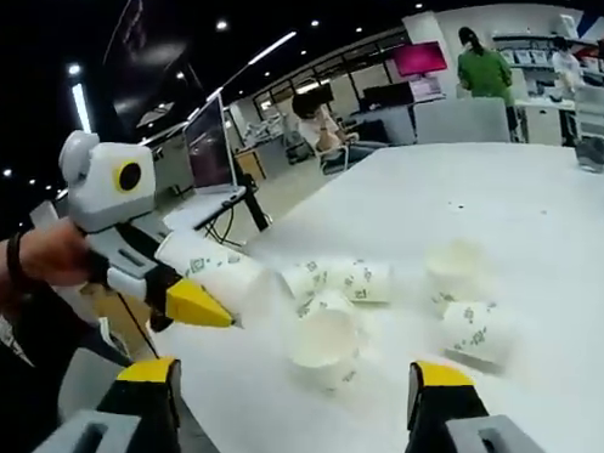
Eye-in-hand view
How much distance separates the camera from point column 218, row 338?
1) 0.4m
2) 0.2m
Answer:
1
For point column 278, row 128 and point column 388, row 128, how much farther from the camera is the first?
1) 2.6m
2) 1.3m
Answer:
2
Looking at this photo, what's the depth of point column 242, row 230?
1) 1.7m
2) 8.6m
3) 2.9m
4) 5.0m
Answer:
3
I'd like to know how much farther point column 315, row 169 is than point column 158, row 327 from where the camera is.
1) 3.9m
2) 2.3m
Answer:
1
